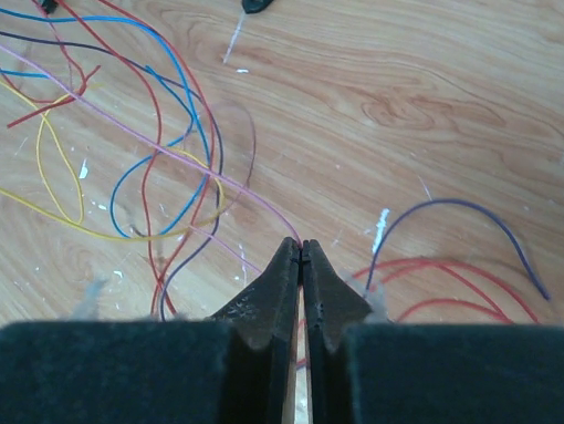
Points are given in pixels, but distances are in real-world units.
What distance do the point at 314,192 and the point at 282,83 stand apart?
0.273ft

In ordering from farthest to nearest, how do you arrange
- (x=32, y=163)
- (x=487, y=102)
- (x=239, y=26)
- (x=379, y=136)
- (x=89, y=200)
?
(x=32, y=163) → (x=89, y=200) → (x=239, y=26) → (x=379, y=136) → (x=487, y=102)

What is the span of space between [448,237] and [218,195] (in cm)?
15.3

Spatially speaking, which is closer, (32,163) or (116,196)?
(116,196)

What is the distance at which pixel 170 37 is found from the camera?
0.35m

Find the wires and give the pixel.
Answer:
(175, 164)

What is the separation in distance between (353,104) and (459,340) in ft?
0.82

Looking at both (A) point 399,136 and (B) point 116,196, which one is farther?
(B) point 116,196

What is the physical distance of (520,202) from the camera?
8.47 inches

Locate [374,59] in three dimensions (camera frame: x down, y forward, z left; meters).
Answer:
(-0.097, 0.267, -0.059)

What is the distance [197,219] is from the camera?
0.991 feet

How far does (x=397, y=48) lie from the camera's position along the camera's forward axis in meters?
0.26

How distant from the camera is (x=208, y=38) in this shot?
333mm

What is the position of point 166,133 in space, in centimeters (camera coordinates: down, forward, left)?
(-6.0, 33.1, 8.8)

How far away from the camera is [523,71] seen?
8.90 inches

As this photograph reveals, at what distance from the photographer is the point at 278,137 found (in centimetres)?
28.7

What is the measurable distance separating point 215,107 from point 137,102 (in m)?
0.08

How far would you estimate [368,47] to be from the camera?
27.0 cm
